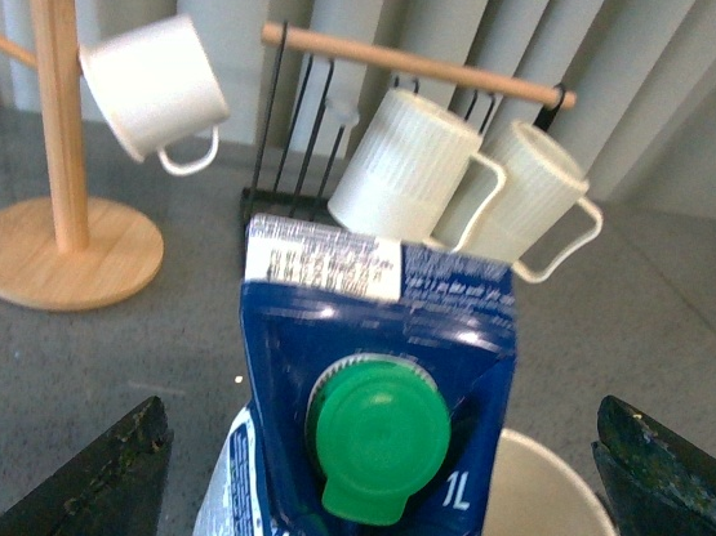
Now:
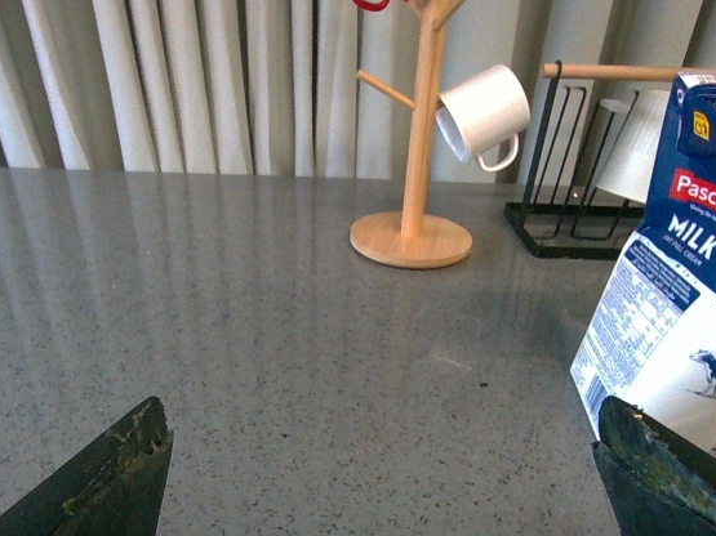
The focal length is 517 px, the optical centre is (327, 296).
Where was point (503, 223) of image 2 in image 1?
[230, 220]
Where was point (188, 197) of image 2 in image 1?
out of view
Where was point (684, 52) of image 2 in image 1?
[473, 24]
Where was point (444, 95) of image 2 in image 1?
[85, 55]
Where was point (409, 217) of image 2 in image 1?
[62, 224]
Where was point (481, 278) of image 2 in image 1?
[150, 330]
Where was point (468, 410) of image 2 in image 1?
out of view
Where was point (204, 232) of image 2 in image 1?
out of view
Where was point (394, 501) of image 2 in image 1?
out of view
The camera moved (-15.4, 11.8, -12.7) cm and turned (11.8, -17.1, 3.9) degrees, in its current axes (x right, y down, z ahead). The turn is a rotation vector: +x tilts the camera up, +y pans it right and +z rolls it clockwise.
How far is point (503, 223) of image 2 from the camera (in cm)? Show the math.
Match in image 1: (230, 220)
Lens distortion: small
Corrected for the turn = (230, 220) rotated by (-11.8, 17.1, -3.9) degrees = (385, 329)
Disparity in x = 385 - 503 = -118 px
Pixels from centre = 385 - 327 = 58 px
Depth = (focal length * move right - pixels from centre * move ahead) / disparity = (517 * (-15.4) - 58 * (-12.7)) / (-118) = (-7961.8 - (-736.6)) / (-118) = -7225.2 / (-118) = 61.2 cm
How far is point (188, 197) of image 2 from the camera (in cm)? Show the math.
Match in image 1: out of view, so can't triangulate
Estimated depth ≈ 64.8 cm
